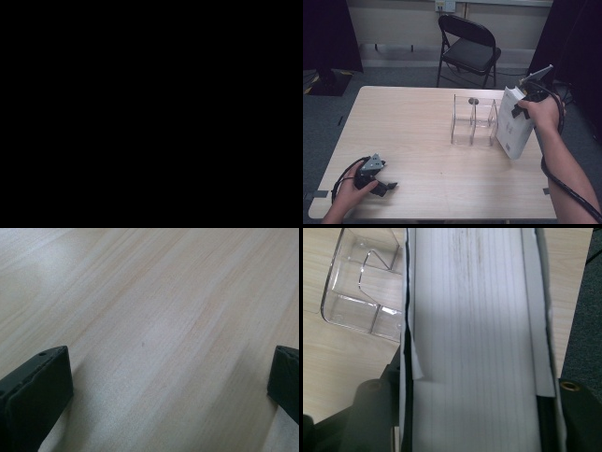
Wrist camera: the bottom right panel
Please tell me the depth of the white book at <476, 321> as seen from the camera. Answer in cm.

7.2 centimeters.

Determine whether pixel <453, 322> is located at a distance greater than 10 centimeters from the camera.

No.

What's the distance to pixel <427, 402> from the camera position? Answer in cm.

6.8 centimeters.

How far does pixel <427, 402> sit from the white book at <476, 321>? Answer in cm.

3.2 centimeters.

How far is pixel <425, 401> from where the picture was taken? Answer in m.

0.068 meters.

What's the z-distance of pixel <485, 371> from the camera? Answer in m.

0.070 meters.

